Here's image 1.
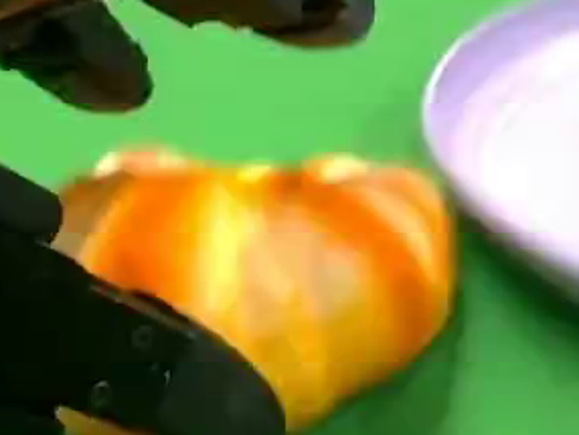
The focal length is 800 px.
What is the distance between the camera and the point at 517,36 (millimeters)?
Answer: 277 millimetres
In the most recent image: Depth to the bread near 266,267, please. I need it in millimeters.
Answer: 150 millimetres
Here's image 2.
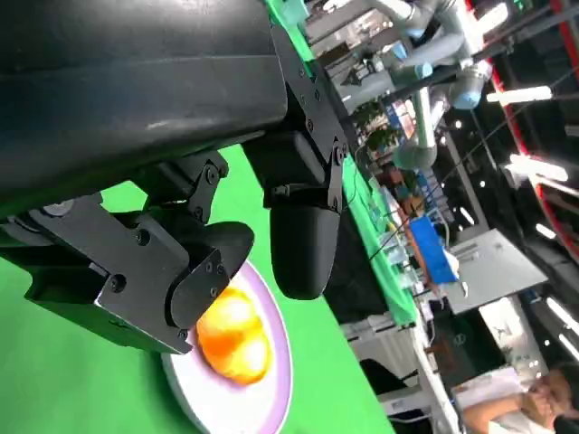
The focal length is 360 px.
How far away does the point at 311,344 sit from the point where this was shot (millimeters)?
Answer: 548 millimetres
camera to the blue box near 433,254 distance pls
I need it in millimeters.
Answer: 1157 millimetres
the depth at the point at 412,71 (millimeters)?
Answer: 1542 millimetres
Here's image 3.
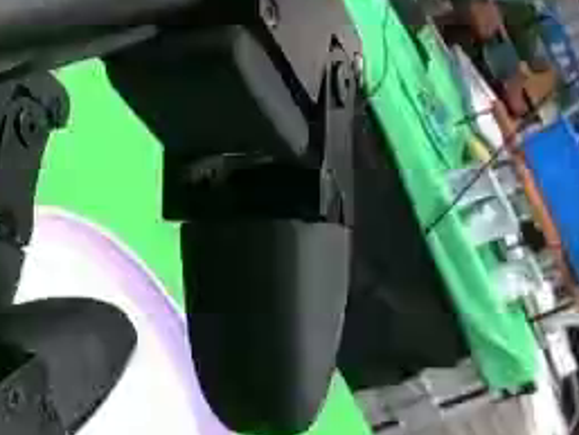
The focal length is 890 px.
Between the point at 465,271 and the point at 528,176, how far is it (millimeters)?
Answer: 172 millimetres
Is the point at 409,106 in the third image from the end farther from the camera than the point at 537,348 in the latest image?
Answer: no
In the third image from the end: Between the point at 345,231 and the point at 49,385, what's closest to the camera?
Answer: the point at 49,385
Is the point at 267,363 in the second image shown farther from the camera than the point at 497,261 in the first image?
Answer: yes
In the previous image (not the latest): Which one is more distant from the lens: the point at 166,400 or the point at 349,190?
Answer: the point at 349,190
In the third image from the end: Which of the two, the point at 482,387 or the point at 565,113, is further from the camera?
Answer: the point at 565,113
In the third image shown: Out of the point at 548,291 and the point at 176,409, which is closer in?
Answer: the point at 176,409
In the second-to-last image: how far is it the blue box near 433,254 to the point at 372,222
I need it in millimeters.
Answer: 219 millimetres
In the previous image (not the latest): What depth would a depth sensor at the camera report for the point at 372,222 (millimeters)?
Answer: 1181 millimetres
